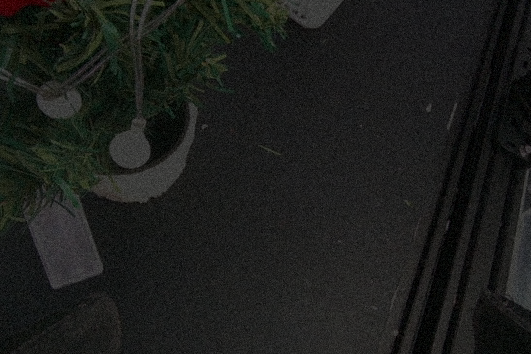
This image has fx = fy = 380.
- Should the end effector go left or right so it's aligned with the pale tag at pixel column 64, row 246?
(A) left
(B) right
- (A) left
